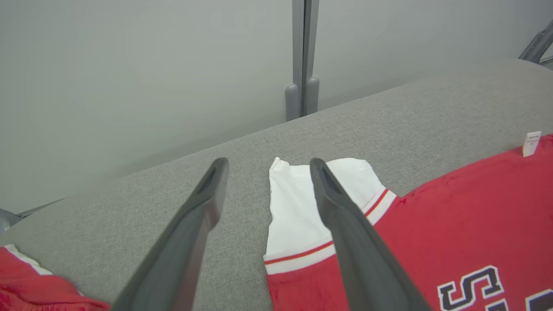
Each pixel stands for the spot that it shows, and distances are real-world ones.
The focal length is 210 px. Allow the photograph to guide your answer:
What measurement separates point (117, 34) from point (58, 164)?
0.420 metres

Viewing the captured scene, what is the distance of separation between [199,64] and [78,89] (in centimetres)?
25.7

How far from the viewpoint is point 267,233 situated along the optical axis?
23.6 centimetres

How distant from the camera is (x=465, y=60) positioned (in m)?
0.754

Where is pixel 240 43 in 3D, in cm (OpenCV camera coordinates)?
(-7.8, -23.6, 46.8)

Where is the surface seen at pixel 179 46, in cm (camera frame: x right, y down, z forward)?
(-20.1, -21.4, 43.2)

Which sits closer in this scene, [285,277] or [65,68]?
[285,277]

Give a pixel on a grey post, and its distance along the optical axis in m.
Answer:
(298, 56), 0.544 m

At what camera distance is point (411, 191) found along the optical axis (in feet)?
0.804

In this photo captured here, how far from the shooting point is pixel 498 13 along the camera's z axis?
2.067ft

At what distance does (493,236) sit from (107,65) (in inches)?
25.78

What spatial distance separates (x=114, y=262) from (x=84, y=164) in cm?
49.2

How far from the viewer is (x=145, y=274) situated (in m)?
0.053

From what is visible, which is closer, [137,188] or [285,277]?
[285,277]

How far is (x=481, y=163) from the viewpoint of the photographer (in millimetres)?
256

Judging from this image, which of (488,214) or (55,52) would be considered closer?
(488,214)

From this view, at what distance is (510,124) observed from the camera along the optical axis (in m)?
0.297

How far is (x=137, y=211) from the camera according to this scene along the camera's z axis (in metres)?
0.279

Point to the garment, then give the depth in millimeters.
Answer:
[466,224], 213 millimeters
